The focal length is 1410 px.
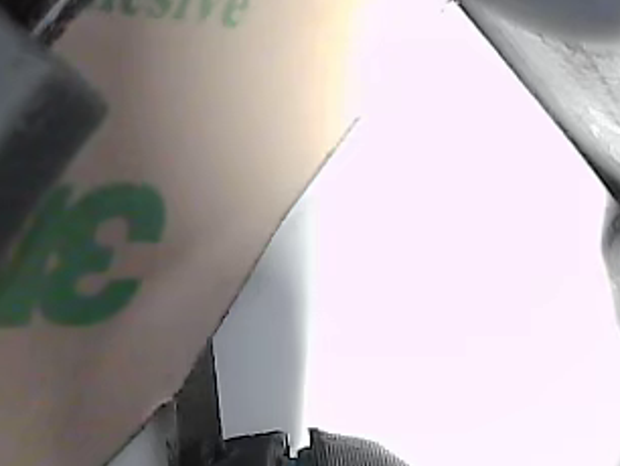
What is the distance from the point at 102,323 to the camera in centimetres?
10.7

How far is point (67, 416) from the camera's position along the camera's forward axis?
10.9cm

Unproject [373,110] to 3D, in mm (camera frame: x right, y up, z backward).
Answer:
(5, 10, -116)

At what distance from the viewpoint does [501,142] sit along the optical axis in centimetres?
13.2

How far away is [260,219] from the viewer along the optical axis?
0.113 m

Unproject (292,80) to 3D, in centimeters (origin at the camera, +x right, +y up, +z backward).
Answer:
(-0.1, 1.2, -10.7)

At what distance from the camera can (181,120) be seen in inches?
3.99

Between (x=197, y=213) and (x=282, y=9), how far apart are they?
17 mm

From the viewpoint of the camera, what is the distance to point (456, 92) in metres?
0.123

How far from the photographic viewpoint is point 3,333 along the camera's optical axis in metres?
0.100

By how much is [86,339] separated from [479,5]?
4.3 centimetres

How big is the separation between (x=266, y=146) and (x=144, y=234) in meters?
0.012

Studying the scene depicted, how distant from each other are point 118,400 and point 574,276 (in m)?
0.062

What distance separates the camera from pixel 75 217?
0.099m

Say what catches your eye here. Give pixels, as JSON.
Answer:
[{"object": "protective film", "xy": [57, 335]}, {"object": "grey fixture wall", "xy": [604, 73]}]
